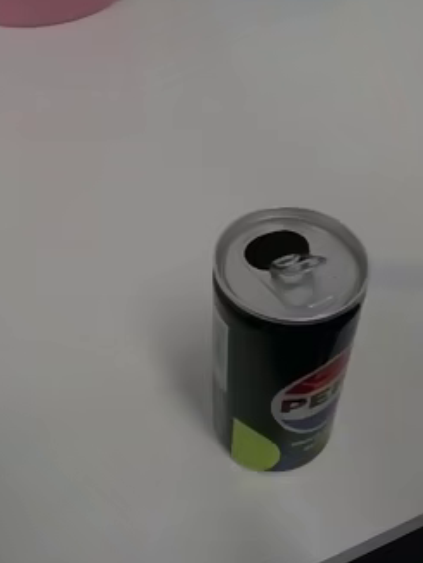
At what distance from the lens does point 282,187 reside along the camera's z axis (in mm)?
404

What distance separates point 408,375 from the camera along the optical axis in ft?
1.038

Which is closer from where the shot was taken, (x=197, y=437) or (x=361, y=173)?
(x=197, y=437)

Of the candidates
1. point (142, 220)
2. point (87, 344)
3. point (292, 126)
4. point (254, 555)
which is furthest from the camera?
point (292, 126)

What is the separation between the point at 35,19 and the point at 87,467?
0.393 m

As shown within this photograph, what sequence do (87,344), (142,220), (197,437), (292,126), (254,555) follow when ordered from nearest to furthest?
(254,555), (197,437), (87,344), (142,220), (292,126)

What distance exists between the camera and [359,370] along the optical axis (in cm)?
31.9

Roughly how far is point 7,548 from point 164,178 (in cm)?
22.3

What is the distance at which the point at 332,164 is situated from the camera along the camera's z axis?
1.372 feet

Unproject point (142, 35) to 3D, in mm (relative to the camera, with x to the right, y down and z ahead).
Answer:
(-56, -199, 535)

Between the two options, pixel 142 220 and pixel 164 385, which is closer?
pixel 164 385

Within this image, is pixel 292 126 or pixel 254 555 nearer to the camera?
pixel 254 555

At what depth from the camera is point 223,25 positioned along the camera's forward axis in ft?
1.789

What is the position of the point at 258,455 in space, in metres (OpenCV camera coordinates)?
(0.019, 0.069, 0.278)

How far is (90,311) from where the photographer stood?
1.124 feet

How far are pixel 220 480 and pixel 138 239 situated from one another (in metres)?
0.146

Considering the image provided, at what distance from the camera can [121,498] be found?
0.280 meters

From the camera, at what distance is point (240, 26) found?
21.37 inches

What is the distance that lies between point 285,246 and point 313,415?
0.067m

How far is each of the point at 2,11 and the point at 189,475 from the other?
16.52 inches

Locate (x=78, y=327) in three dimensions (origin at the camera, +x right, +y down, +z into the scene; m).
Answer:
(-0.065, 0.022, 0.336)

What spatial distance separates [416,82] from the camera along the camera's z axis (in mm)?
485

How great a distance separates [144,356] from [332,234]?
0.413 feet
